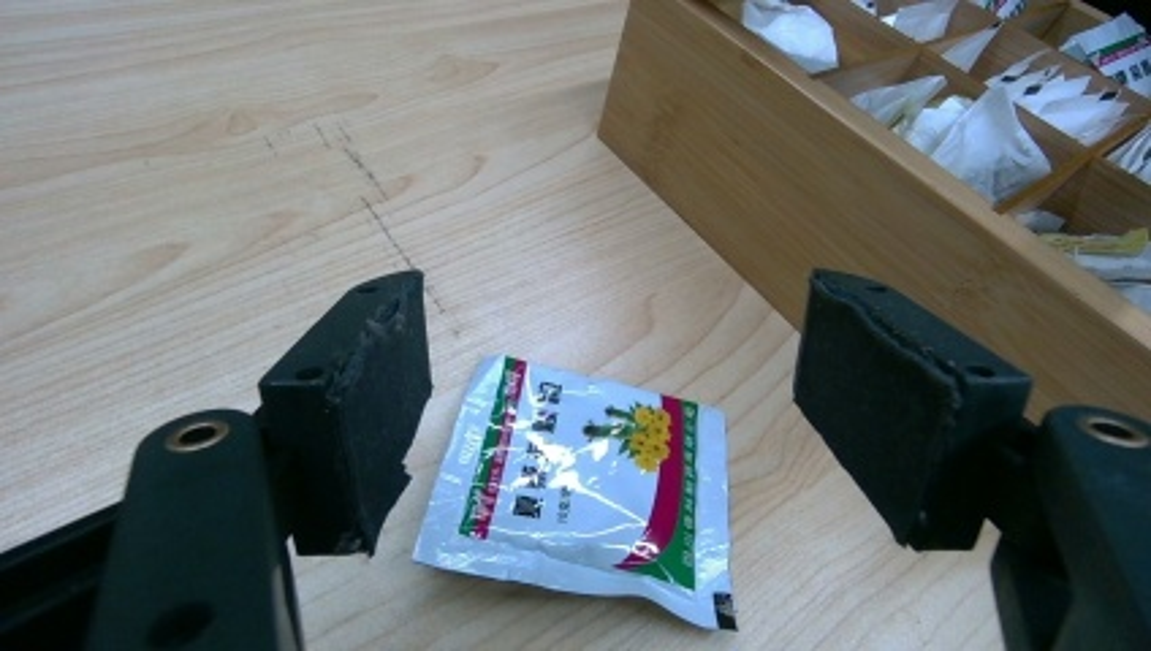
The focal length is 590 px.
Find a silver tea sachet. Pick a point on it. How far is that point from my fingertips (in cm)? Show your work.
Where the fingertips would meet: pixel (628, 336), depth ≈ 11.2 cm
Silver tea sachet: pixel (585, 495), depth ≈ 16.0 cm
Ahead = object depth − fingertip depth = 16.0 − 11.2 = 4.8 cm
Right of the fingertips ≈ -0.7 cm
Down from the fingertips ≈ 4.4 cm
Distance = √(ahead² + right² + down²) = √(4.8² + (-0.7)² + 4.4²) = 6.5 cm
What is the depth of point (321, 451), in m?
0.072
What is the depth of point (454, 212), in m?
0.228
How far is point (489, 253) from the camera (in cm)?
21.9
